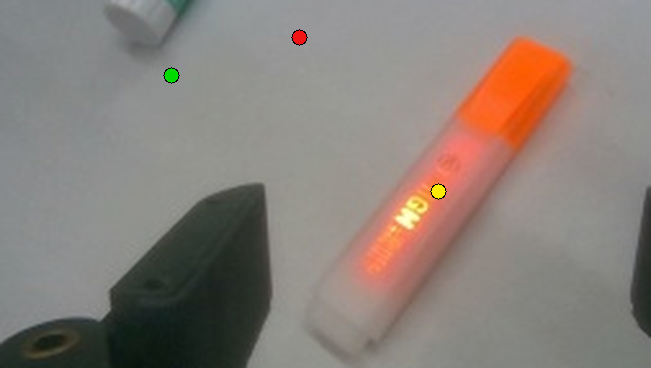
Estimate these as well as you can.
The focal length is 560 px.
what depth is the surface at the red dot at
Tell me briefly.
9.3 inches, roughly.
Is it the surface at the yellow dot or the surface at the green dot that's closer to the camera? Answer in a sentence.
That's the surface at the yellow dot.
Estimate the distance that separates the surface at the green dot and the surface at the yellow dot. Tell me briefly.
~5.3 inches
